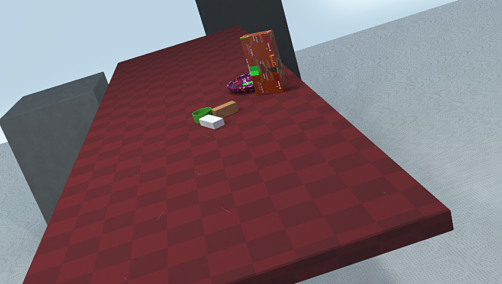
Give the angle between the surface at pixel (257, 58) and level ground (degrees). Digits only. 90
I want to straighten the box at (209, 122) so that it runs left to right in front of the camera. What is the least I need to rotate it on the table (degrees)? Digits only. 56
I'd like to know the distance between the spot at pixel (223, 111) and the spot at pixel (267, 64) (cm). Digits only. 14.9
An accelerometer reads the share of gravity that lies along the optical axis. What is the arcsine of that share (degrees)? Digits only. 20
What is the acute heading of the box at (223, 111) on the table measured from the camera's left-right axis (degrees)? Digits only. 27
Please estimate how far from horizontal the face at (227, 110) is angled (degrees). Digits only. 90
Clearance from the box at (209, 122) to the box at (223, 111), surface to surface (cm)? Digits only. 0.9
